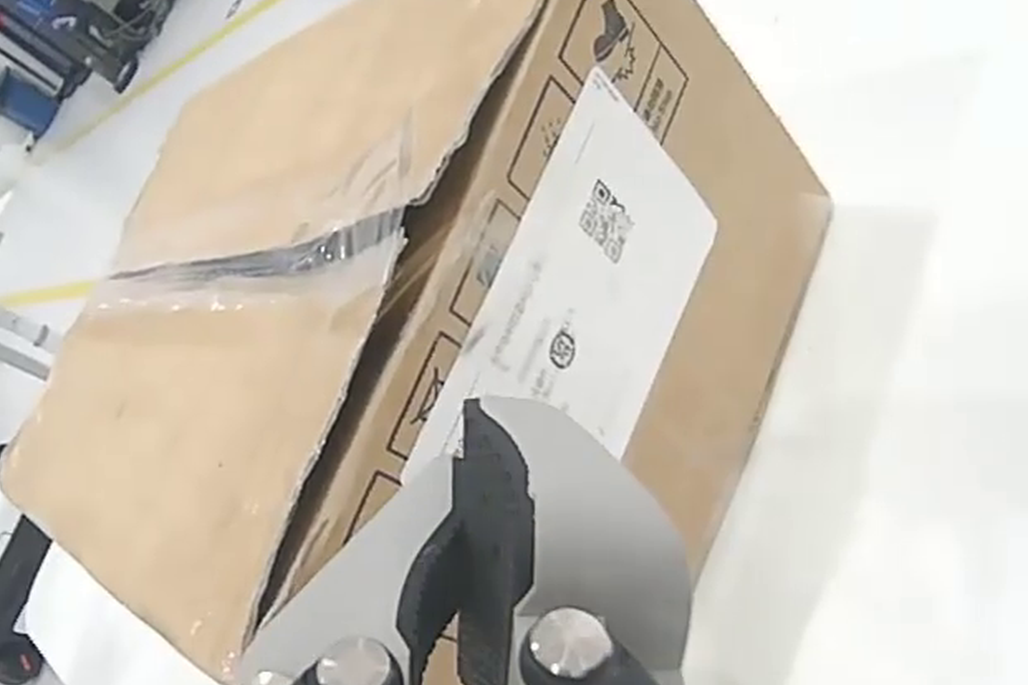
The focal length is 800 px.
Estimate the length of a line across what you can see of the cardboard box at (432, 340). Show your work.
True size ≈ 29.1 cm
Edges: (76, 558), (781, 127)
Size in pixels = √((781 - 76)² + (558 - 127)²) = 826 px
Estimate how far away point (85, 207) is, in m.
4.024
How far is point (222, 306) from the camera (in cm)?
27.4
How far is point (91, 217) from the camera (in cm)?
386.9
